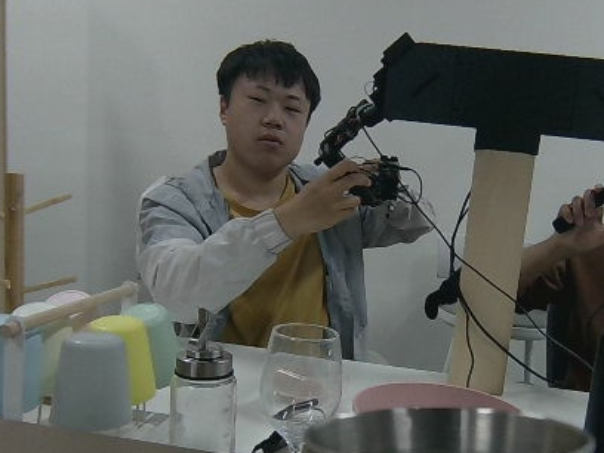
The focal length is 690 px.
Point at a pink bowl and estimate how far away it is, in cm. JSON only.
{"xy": [382, 397], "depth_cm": 80.3}
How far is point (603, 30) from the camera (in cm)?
225.5
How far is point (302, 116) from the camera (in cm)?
126.8
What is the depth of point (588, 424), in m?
0.869
